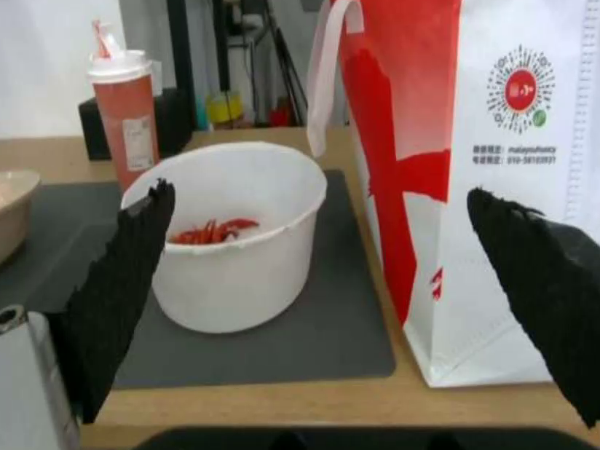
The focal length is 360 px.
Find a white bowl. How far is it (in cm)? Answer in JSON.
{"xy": [231, 285], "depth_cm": 33.7}
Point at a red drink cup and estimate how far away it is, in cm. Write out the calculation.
Location: (119, 78)
Edge pixels: (104, 125), (153, 111)
Apparent size = √((153 − 104)² + (125 − 111)²) = 51 px
Physical size ≈ 6.9 cm
Distance = focal length × physical size / apparent size = 360 × 6.9 / 51 = 48.7 cm
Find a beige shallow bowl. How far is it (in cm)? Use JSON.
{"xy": [1, 220], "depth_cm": 44.8}
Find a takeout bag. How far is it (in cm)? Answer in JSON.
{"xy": [462, 33], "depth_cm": 24.6}
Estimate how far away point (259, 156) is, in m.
0.508
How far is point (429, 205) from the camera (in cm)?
28.1
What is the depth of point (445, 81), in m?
0.257
